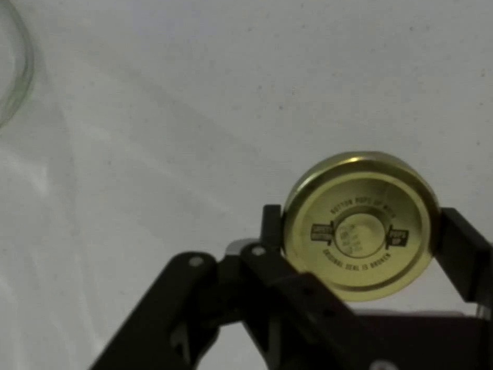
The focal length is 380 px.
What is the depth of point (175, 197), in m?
0.219
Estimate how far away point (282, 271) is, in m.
0.108
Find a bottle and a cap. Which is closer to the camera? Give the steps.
Bottle: at (23, 77), depth ≈ 19.3 cm
Cap: at (370, 278), depth ≈ 16.7 cm
Depths: 16.7 < 19.3
Closer to the camera: cap
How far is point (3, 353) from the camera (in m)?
0.280
